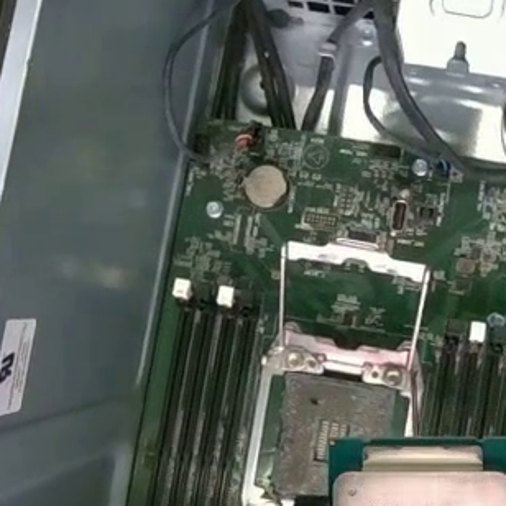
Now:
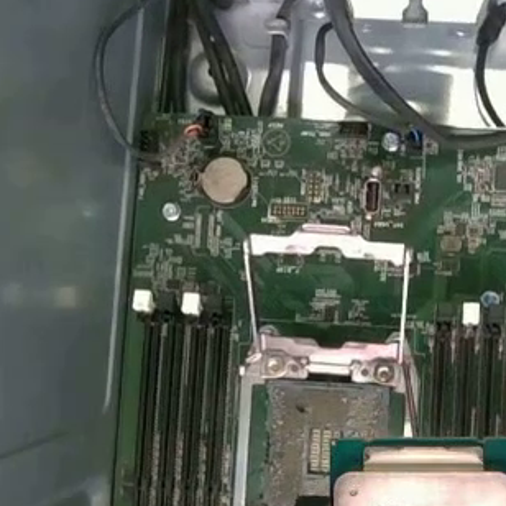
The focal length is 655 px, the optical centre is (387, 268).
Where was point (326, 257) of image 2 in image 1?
[351, 266]
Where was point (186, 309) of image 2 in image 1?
[220, 300]
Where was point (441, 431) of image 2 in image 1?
[440, 433]
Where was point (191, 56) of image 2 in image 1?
[245, 68]
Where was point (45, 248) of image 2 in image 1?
[107, 235]
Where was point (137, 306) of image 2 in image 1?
[176, 293]
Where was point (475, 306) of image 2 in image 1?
[482, 325]
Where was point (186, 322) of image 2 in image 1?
[218, 312]
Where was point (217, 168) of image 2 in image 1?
[261, 174]
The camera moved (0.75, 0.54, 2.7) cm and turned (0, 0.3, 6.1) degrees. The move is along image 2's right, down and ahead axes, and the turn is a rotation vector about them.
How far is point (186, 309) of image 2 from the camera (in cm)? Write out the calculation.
Same point in image 1: (220, 300)
Lens distortion: small
Corrected for the turn = (220, 300) rotated by (0, -0.3, -6.1) degrees = (221, 318)
Parallax in x = 221 − 186 = 35 px
Pixels from centre = 221 − 387 = -166 px
Depth = (focal length × move right − pixels from centre × move ahead) ÷ parallax = (655 × 0.75 − (-166) × 2.7) ÷ 35 = (491.25 − (-448.2)) ÷ 35 = 939.45 ÷ 35 = 26.8 cm
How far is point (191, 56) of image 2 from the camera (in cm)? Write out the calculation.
Same point in image 1: (245, 68)
Lens distortion: small
Corrected for the turn = (245, 68) rotated by (0, -0.3, -6.1) degrees = (221, 84)
Parallax in x = 221 − 191 = 30 px
Pixels from centre = 221 − 387 = -166 px
Depth = (focal length × move right − pixels from centre × move ahead) ÷ parallax = (655 × 0.75 − (-166) × 2.7) ÷ 30 = (491.25 − (-448.2)) ÷ 30 = 939.45 ÷ 30 = 31.3 cm
